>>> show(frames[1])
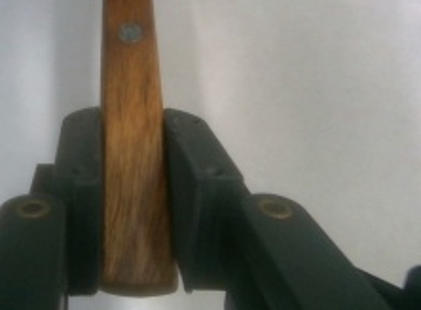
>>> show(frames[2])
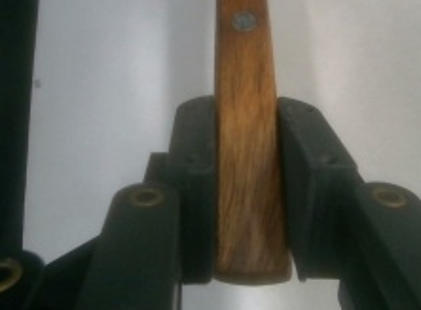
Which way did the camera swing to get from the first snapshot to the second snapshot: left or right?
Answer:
left
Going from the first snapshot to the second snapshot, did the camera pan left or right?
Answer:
left
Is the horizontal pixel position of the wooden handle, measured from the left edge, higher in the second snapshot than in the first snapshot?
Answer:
yes
